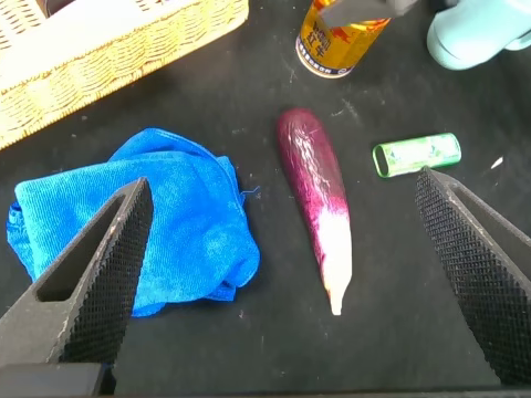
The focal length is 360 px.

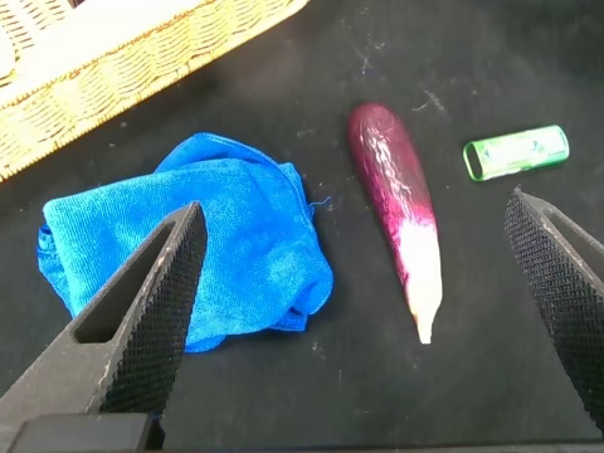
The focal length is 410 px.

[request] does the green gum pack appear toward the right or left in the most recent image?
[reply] right
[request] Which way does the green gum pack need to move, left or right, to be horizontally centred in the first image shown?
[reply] left
